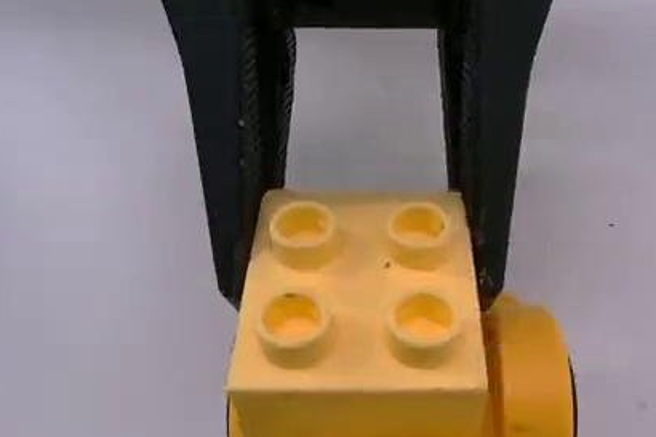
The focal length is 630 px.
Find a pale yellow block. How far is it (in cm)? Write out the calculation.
Pixel: (360, 340)
Edge pixels: (239, 320), (479, 315)
Apparent size = √((479 − 239)² + (320 − 315)²) = 240 px
Physical size ≈ 3.2 cm
Depth = focal length × physical size ÷ apparent size = 630 × 3.2 ÷ 240 = 8.4 cm
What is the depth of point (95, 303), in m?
0.15
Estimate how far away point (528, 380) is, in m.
0.10
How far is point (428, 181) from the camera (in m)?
0.19
